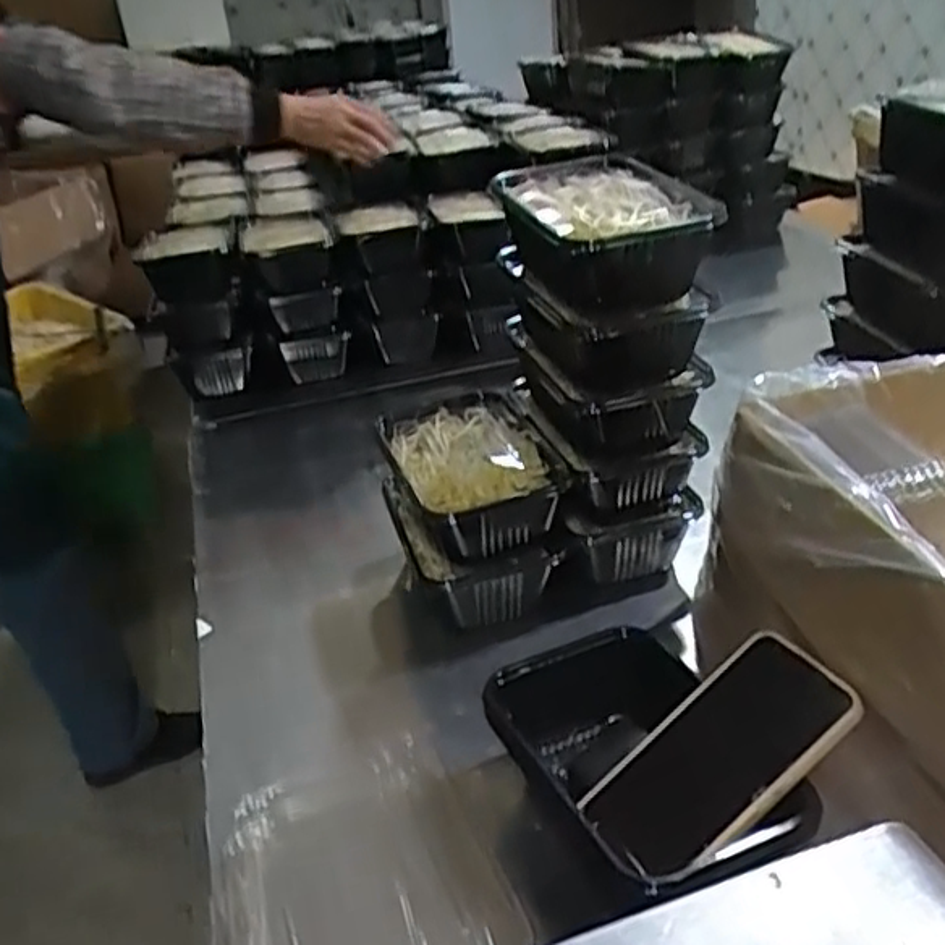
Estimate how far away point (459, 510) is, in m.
0.700
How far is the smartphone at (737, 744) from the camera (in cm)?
49.9
